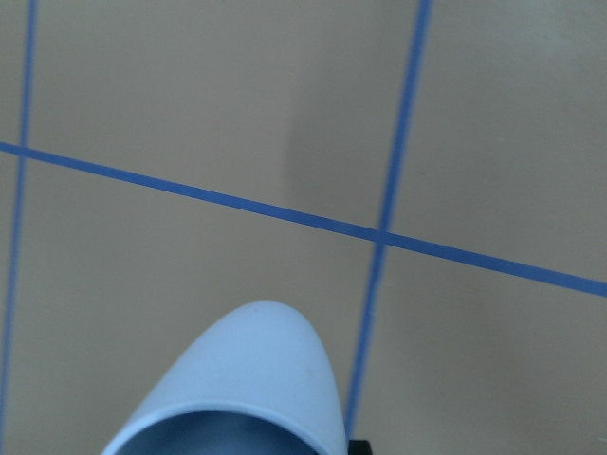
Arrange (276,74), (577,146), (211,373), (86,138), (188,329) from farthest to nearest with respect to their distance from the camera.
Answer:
(86,138) > (188,329) > (276,74) > (577,146) > (211,373)

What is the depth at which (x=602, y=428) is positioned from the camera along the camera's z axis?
0.325m

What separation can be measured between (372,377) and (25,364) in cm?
41.7

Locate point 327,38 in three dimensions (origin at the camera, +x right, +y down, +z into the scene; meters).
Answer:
(0.021, -0.161, 0.375)

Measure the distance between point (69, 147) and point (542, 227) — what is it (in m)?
0.470

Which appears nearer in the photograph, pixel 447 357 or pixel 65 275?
pixel 447 357

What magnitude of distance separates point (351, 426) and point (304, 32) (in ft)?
1.147

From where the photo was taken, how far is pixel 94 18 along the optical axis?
1.492 feet

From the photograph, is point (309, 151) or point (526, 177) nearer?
point (526, 177)

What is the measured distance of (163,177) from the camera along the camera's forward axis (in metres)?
0.440

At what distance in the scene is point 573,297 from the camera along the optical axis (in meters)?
0.327

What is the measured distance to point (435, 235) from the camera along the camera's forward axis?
1.172 ft

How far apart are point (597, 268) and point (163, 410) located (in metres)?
0.327

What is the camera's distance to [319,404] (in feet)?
0.429

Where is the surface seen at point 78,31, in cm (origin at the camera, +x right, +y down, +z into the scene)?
(-24.0, -20.7, 46.3)

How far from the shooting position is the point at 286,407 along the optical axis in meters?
0.118

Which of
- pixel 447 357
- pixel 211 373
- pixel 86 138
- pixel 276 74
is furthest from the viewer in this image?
pixel 86 138

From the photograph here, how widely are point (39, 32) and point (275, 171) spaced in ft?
1.062

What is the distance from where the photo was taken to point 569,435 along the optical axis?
1.091ft

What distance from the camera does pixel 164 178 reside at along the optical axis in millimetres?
440

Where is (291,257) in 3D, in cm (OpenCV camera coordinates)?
(-1.1, 2.9, 40.0)

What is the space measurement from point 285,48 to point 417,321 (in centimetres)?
26.4

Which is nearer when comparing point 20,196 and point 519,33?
point 519,33
